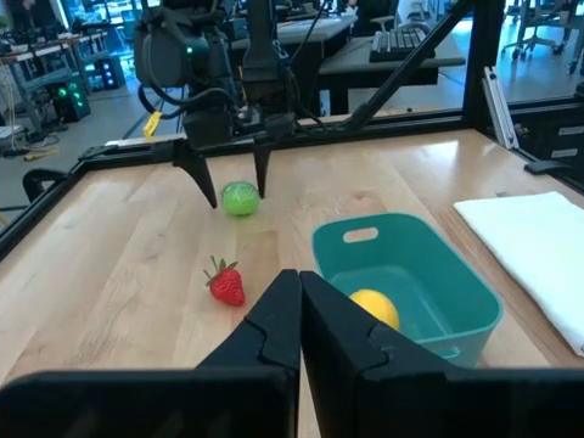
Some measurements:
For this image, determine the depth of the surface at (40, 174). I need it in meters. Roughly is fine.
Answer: around 0.6 m
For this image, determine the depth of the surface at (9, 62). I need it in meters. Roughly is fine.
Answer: around 3.4 m
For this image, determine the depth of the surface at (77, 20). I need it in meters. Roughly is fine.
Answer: around 4.4 m
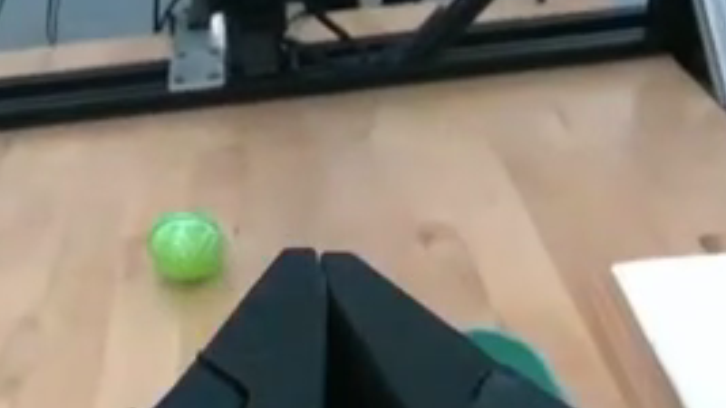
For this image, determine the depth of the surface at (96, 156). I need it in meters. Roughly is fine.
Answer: around 0.7 m
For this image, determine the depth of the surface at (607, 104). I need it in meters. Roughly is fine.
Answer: around 0.7 m
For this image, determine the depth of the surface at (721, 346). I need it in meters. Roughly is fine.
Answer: around 0.5 m
